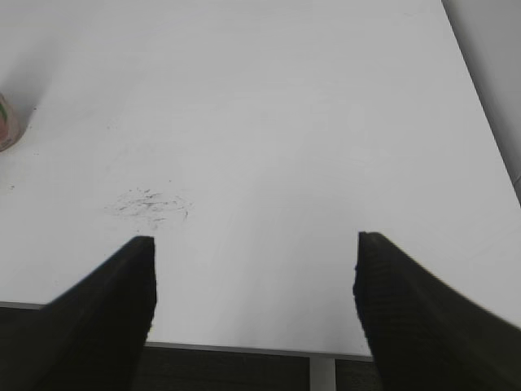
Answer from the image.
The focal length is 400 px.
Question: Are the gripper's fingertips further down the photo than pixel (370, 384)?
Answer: No

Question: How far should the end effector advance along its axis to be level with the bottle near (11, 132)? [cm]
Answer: 32.0

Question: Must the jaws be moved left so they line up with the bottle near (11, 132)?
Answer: Yes

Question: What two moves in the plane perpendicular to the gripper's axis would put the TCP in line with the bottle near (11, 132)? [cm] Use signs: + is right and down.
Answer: [-25.8, 5.8]

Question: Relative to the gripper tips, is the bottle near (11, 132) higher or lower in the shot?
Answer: Higher

